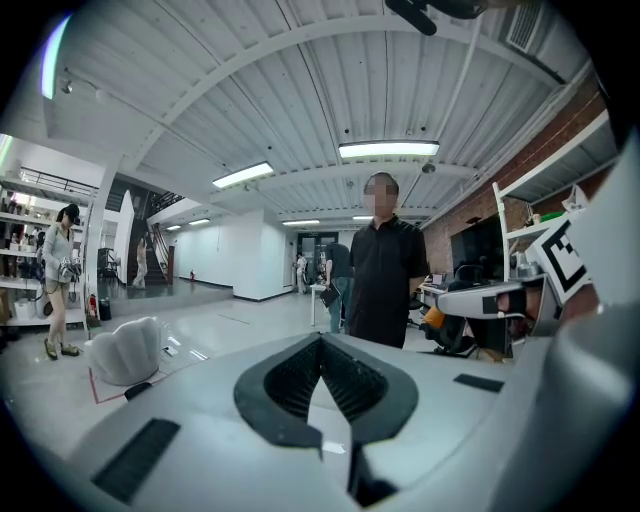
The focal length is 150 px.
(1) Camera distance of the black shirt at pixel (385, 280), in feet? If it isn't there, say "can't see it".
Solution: 2.3 feet
